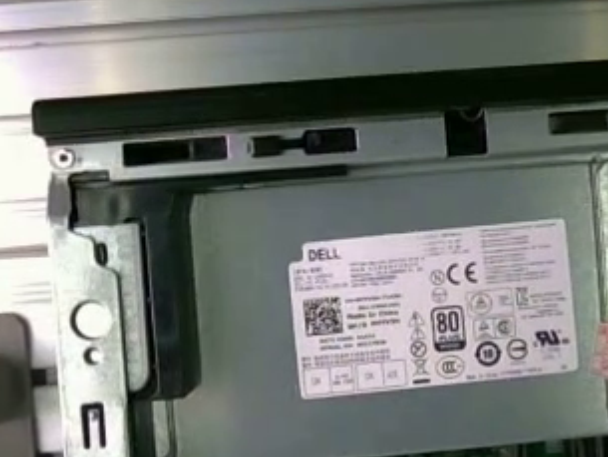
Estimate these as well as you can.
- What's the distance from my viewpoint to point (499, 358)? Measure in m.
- 0.216 m
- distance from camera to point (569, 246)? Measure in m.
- 0.217 m
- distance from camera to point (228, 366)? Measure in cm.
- 21.4 cm
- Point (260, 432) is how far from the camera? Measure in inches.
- 8.4 in
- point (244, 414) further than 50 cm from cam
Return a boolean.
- false
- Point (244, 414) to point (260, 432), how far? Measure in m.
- 0.007 m
